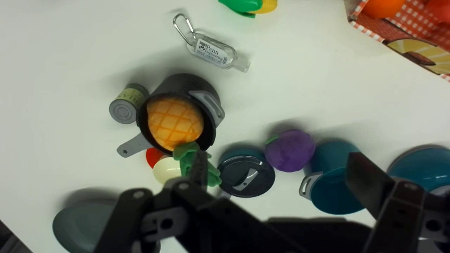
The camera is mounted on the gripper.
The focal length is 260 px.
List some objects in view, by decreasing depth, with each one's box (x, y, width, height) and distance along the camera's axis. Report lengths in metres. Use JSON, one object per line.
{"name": "teal toy pot", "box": [299, 141, 65, 74], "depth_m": 0.502}
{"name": "dark pot lid", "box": [218, 155, 57, 42], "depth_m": 0.481}
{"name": "teal toy pot", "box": [387, 145, 63, 47], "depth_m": 0.442}
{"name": "purple toy vegetable", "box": [265, 129, 50, 43], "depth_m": 0.420}
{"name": "small tin can", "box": [109, 83, 40, 41], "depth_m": 0.388}
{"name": "hand sanitizer bottle", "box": [173, 13, 77, 60], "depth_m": 0.379}
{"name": "red checkered box", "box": [345, 0, 105, 82], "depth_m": 0.361}
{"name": "orange toy fruit", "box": [147, 97, 57, 54], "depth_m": 0.352}

